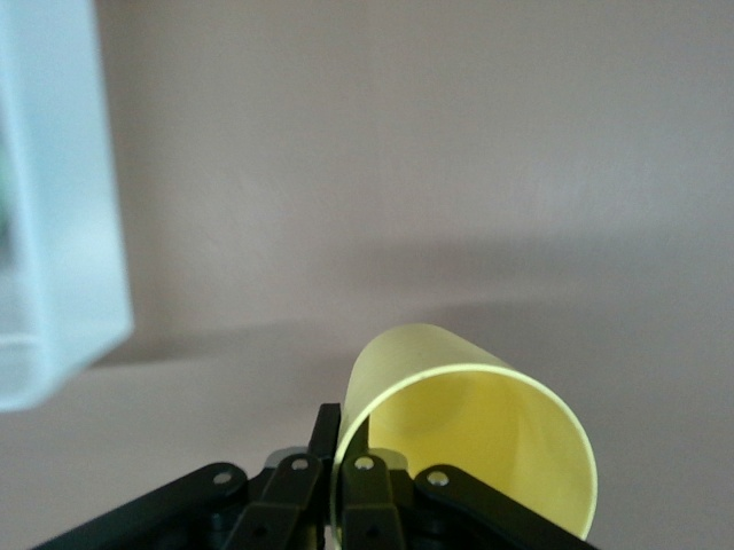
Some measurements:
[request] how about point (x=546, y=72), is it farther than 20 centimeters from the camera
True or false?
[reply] True
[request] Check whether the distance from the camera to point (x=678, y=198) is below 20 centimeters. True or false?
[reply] False
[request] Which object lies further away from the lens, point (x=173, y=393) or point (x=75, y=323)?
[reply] Point (x=173, y=393)
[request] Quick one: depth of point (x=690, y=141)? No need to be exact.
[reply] 30 centimeters
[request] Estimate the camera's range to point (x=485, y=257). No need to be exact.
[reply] 30 centimeters
